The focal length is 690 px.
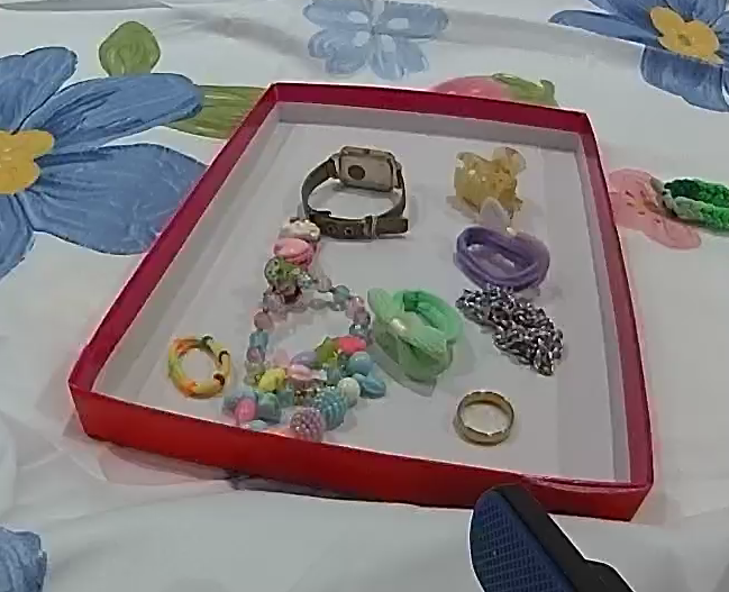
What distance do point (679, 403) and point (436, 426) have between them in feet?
0.36

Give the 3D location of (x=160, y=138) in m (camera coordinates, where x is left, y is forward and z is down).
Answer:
(0.120, 0.397, -0.095)

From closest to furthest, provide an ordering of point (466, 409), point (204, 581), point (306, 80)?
point (204, 581) < point (466, 409) < point (306, 80)

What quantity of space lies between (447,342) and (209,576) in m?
0.14

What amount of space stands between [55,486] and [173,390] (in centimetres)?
8.4

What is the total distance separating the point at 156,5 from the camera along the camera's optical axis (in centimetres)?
50.4

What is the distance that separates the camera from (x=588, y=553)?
18.8 cm

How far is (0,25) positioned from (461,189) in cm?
40.1

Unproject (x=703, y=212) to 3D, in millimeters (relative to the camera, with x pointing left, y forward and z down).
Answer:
(-205, 375, -47)

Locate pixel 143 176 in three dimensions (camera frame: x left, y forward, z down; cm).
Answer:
(12.1, 36.8, -6.7)

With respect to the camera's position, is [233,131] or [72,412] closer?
[72,412]

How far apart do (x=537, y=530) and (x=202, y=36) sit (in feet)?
1.60

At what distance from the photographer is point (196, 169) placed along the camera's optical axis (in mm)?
388

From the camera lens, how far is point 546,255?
1.044ft

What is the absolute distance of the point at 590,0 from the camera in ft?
1.91

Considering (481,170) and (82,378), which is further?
(481,170)

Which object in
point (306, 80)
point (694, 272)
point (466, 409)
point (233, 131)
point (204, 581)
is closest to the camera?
point (204, 581)

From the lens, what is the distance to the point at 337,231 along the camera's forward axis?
35.5cm

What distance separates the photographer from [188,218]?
33.2 centimetres

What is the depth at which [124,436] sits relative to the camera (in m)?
0.24

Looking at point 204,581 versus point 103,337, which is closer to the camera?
point 204,581

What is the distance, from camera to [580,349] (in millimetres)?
299

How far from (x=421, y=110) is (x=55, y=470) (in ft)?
1.08
